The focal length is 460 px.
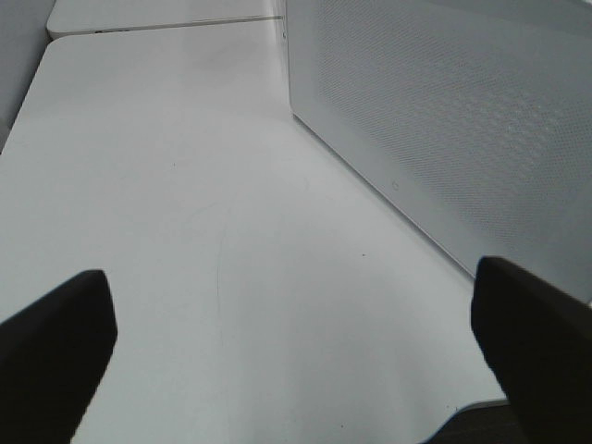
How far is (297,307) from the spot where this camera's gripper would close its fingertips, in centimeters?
28.4

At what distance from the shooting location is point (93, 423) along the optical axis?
344 millimetres

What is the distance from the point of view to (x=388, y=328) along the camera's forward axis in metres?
0.382

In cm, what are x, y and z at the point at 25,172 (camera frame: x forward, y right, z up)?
(52.5, -30.6, 3.3)

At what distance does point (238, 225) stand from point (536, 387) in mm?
380

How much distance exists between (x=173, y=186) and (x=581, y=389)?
459 mm

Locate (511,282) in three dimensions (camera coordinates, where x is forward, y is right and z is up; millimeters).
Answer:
(104, 49, -18)

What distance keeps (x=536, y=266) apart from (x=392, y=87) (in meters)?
0.177

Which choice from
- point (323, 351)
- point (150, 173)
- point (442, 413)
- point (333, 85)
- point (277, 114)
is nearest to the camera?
point (442, 413)

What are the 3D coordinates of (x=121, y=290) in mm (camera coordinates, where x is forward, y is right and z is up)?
(417, -157, -81)

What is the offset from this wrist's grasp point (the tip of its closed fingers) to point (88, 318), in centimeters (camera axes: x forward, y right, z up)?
(-1.4, -4.8, 0.5)

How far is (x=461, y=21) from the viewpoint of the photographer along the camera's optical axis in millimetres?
296

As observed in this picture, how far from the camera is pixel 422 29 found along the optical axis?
32.7 centimetres

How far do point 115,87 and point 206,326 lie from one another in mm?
391

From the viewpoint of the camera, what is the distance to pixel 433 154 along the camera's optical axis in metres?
0.377

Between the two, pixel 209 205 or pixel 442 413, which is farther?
pixel 209 205

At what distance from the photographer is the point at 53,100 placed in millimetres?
613

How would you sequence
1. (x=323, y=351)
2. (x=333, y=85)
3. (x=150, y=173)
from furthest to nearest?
(x=150, y=173), (x=333, y=85), (x=323, y=351)

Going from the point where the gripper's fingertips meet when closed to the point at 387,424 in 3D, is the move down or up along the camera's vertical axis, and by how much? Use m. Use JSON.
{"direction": "down", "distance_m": 0.130}

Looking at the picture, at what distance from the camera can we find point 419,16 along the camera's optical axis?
0.323 metres

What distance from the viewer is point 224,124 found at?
0.565 metres

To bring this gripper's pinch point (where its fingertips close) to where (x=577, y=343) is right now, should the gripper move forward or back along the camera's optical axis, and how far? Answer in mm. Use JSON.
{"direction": "back", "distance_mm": 37}

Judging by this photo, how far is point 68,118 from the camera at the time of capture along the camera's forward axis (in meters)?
0.587

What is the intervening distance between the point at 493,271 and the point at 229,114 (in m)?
0.501

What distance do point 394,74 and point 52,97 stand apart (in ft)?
1.560

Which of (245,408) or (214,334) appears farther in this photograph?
(214,334)

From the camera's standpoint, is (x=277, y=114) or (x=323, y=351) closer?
(x=323, y=351)
